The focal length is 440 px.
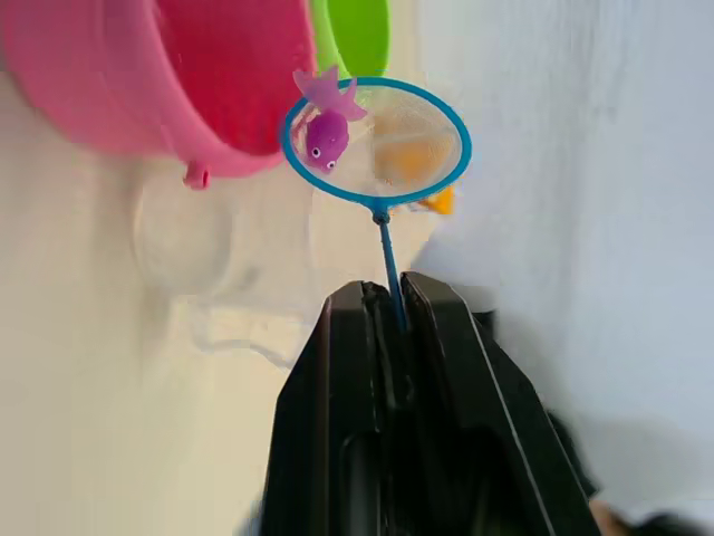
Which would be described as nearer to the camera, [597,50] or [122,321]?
[122,321]

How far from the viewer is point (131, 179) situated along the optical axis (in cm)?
21.7

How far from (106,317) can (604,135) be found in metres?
0.732

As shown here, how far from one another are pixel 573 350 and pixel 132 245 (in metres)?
0.877

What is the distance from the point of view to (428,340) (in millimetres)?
68

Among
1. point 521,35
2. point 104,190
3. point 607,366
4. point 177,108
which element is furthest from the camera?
point 607,366

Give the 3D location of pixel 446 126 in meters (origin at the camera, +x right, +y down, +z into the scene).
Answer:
(0.039, -0.059, 0.186)

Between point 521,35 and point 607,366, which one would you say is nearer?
point 521,35

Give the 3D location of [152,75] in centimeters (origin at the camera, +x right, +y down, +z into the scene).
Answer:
(-6.4, -5.9, 13.6)

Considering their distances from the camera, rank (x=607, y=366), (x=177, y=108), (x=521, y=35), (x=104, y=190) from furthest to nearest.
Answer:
(x=607, y=366) > (x=521, y=35) > (x=104, y=190) > (x=177, y=108)

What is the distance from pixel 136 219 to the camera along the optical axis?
224 mm

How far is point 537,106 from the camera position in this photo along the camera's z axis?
0.684 meters

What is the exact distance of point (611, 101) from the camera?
0.655 meters

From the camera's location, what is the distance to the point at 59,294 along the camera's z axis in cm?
19.4

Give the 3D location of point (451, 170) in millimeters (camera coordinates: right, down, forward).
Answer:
(40, -39, 183)

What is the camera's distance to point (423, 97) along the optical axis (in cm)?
18.8

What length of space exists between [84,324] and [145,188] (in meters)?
0.073

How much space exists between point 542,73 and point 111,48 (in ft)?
2.196

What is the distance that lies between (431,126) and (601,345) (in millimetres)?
831

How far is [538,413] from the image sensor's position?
0.060 m

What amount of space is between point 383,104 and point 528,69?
574mm

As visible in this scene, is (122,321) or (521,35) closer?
(122,321)

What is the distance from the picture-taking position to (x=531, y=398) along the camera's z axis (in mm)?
61
